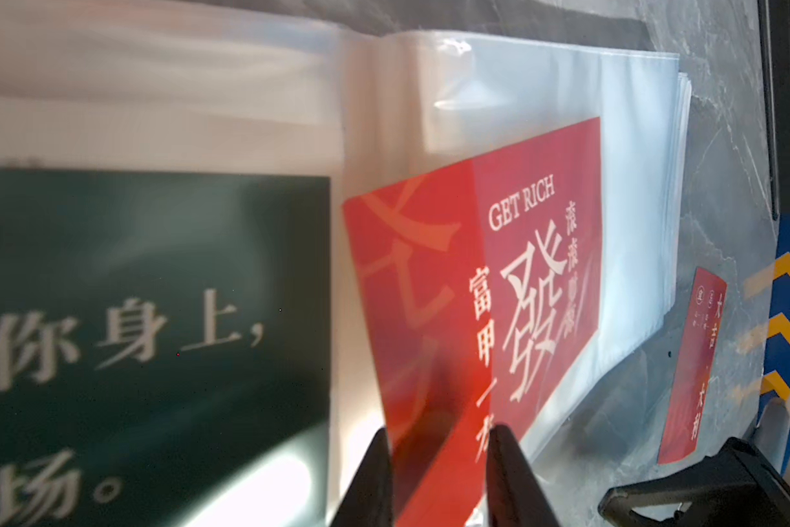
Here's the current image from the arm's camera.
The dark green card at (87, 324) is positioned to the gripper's left.
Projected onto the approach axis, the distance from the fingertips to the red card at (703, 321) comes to 9 in.
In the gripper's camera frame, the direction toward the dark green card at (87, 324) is up.
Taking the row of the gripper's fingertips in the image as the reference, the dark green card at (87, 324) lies above it.
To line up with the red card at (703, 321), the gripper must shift right.
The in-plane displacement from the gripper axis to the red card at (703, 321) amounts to 8 in to the right and 6 in down.
